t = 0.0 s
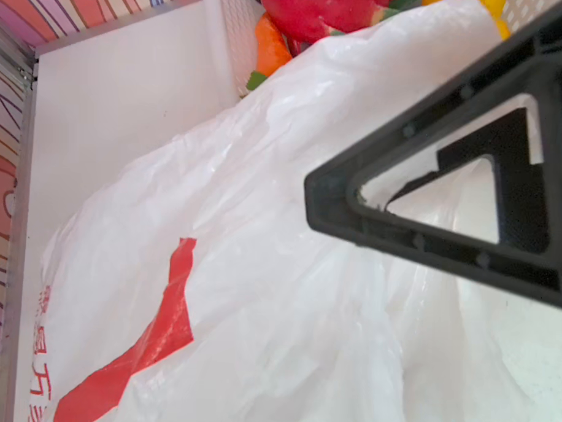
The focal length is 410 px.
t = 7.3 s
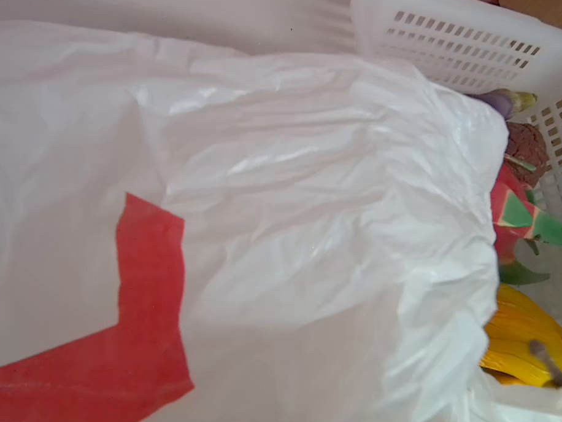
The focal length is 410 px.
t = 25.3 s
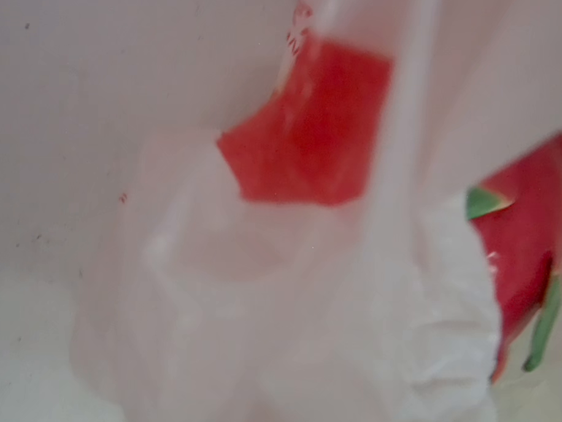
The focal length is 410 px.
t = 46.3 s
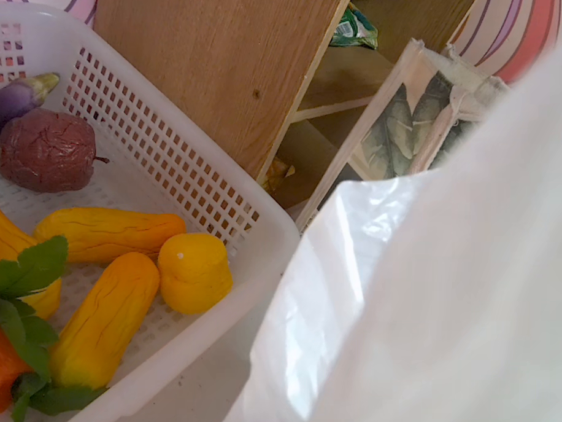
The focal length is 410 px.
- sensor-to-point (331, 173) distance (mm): 406
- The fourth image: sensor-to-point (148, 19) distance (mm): 421
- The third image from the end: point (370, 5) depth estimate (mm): 306
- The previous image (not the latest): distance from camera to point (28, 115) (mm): 260
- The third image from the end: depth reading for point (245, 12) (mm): 400
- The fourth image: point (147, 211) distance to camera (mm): 422
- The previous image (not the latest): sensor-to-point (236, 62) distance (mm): 278
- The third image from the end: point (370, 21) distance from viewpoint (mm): 317
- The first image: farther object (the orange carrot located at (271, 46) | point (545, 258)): orange carrot located at (271, 46)
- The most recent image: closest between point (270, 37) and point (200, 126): point (270, 37)
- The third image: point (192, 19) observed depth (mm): 283
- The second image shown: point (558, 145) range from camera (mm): 399
